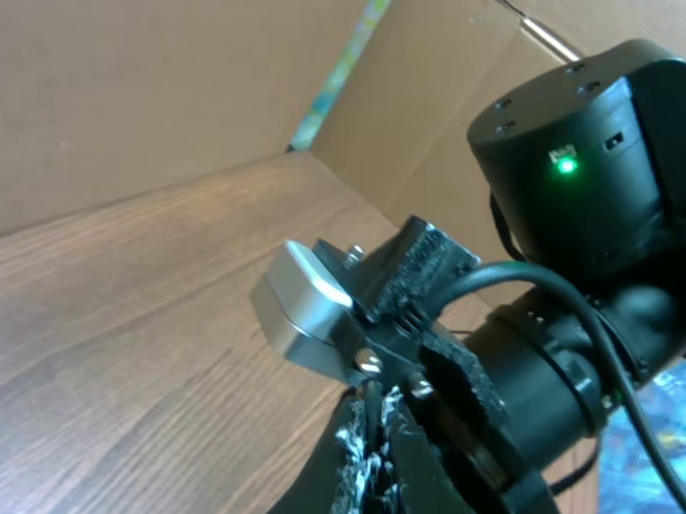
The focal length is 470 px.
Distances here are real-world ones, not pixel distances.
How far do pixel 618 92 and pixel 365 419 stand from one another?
127 millimetres

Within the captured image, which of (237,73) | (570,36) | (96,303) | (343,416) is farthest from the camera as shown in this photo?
(570,36)

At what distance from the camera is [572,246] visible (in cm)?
16.0

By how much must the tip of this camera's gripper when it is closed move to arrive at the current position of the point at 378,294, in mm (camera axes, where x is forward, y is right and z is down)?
(38, 3, -23)

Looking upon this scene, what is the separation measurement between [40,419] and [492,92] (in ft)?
2.529

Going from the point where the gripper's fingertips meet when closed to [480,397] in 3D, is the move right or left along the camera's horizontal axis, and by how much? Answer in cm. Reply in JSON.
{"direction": "right", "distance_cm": 3.9}

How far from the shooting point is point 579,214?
15.3cm

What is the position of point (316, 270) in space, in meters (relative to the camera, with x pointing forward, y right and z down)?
(0.138, -0.007, 0.004)

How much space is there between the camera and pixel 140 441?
1.479 ft

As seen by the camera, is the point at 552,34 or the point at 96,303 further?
the point at 552,34

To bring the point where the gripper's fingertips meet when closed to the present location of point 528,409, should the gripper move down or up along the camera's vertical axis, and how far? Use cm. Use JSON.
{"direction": "down", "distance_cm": 2.0}

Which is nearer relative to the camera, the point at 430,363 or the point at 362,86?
the point at 430,363

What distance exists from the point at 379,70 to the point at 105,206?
538 millimetres

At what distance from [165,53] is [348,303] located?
514 millimetres

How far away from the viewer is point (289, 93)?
31.73 inches

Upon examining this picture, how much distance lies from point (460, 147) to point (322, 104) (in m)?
0.288

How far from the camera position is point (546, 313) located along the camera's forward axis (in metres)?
0.174

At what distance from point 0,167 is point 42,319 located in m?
0.154

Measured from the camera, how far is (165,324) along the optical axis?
551 mm

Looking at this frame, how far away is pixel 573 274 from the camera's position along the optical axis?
0.551 ft

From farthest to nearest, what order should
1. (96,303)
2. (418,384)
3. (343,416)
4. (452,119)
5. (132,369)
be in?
(452,119), (96,303), (132,369), (418,384), (343,416)

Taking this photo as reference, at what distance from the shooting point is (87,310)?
0.520 m

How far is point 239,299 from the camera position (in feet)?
2.067

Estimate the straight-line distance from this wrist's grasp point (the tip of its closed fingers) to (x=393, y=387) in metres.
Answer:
0.042

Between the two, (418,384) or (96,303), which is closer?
(418,384)

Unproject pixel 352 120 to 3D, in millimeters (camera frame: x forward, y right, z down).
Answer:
(945, 21, -277)

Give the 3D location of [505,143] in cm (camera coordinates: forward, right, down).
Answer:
(15.1, 5.4, -3.8)
